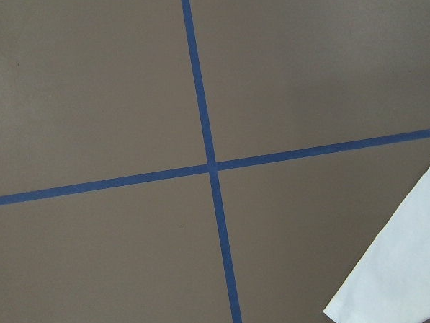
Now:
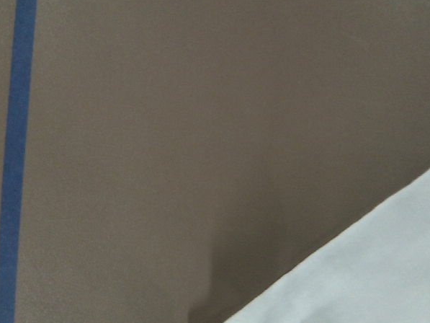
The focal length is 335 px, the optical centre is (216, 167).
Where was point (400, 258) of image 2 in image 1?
[391, 255]
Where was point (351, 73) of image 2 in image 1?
[351, 186]
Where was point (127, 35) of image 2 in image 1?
[259, 191]
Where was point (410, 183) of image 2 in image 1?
[385, 224]
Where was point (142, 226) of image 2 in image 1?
[285, 268]
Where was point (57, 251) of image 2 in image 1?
[252, 289]
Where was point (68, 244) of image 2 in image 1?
[256, 284]
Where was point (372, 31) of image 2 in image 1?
[354, 168]
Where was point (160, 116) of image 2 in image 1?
[281, 220]
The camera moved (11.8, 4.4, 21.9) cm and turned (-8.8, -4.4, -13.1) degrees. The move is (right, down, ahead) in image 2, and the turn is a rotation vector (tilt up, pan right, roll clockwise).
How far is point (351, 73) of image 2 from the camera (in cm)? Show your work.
Match in image 1: (351, 186)
Lens distortion: small
With the camera's turn undone = (351, 186) rotated by (8.8, 4.4, 13.1) degrees = (379, 169)
Shift in y = 169 − 73 = 96 px
Pixels from centre = 169 − 167 = 2 px
Depth = (focal length × move down − pixels from centre × move ahead) ÷ shift = (335 × 4.4 − 2 × 21.9) ÷ 96 = (1474 − 43.8) ÷ 96 = 1430.2 ÷ 96 = 14.9 cm
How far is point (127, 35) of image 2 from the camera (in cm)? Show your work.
Match in image 1: (259, 191)
Lens distortion: small
With the camera's turn undone = (259, 191) rotated by (8.8, 4.4, 13.1) degrees = (284, 152)
Shift in x = 284 − 127 = 157 px
Pixels from centre = 284 − 216 = 68 px
Depth = (focal length × move right − pixels from centre × move ahead) ÷ shift = (335 × 11.8 − 68 × 21.9) ÷ 157 = (3953 − 1489.2) ÷ 157 = 2463.8 ÷ 157 = 15.7 cm
